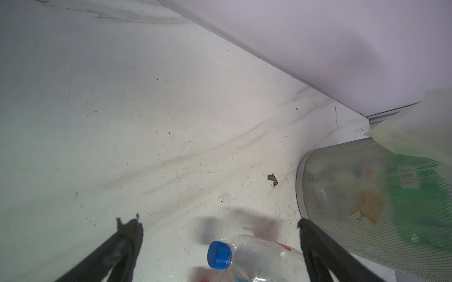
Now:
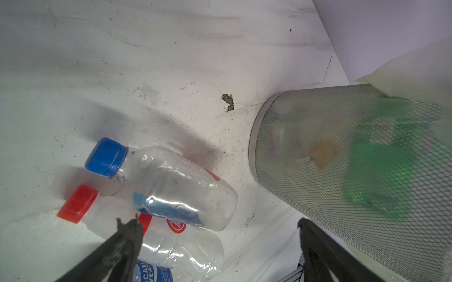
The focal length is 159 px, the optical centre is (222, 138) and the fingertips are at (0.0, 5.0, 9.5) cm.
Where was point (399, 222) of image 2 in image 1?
out of view
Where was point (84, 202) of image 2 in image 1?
out of view
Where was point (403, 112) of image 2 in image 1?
[417, 162]
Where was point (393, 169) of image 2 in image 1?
[432, 208]
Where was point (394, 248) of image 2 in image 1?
out of view
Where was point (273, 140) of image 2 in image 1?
[319, 199]
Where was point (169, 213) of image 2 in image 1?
out of view
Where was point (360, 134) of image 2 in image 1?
[393, 183]
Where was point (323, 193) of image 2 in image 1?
[385, 241]
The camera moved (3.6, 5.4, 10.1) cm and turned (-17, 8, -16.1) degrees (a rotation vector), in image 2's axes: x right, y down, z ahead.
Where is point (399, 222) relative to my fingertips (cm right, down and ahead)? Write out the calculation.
In image 1: out of view, so can't triangulate
Depth by eye ~ 15.4 cm
Right of the camera ~ 17.3 cm
Down from the camera ~ 7.7 cm
Offset = (right, down, depth) - fingertips = (17.3, 7.7, 15.4) - (0.0, 5.0, 9.5) = (17.3, 2.7, 5.9) cm
If I closed now, would that point be between the fingertips? no
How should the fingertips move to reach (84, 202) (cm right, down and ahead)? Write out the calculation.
In image 1: out of view, so can't triangulate
Depth by eye ~ 14.5 cm
Right of the camera ~ -12.6 cm
Down from the camera ~ 5.5 cm
Offset = (right, down, depth) - fingertips = (-12.6, 5.5, 14.5) - (0.0, 5.0, 9.5) = (-12.6, 0.5, 5.0) cm
If I closed now, would that point be between the fingertips? no
